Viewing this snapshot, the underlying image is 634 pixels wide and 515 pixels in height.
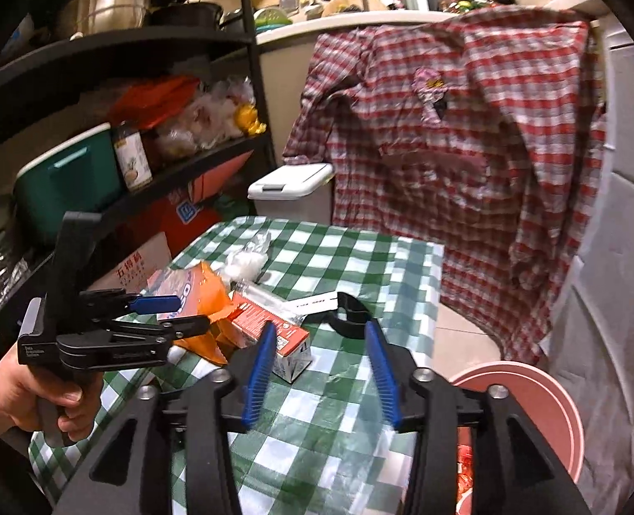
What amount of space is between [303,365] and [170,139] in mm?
618

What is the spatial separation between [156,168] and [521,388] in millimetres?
872

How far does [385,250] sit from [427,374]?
357 mm

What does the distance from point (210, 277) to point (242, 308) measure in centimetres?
5.2

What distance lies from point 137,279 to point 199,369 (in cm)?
35.3

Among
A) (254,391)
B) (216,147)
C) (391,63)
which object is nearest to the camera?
(254,391)

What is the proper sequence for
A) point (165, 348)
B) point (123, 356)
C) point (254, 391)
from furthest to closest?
point (165, 348) → point (123, 356) → point (254, 391)

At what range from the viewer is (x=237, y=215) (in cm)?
89.0

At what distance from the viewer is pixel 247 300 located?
0.941ft

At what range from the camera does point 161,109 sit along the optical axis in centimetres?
45.4

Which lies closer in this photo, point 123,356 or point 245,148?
point 123,356

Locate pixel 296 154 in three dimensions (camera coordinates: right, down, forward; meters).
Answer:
(-0.068, -0.337, 0.796)

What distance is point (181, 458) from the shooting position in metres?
0.168

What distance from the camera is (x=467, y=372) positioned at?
0.246 meters

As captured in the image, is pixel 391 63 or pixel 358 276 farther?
pixel 391 63

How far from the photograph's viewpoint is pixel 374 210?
2.622 feet

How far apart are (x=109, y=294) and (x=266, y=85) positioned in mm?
801

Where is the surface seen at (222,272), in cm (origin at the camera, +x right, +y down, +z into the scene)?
(-13.8, 2.1, 35.6)

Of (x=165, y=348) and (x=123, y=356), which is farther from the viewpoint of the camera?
(x=165, y=348)

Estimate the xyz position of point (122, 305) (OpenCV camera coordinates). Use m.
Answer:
(-0.192, 0.045, 0.197)

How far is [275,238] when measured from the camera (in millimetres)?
483

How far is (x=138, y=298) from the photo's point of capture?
21.2 centimetres

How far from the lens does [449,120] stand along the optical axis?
0.465 meters
